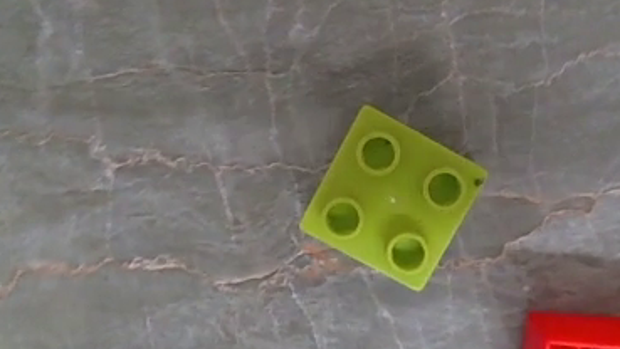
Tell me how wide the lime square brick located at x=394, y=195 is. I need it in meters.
0.032 m
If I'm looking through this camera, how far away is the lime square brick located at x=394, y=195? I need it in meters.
0.145 m
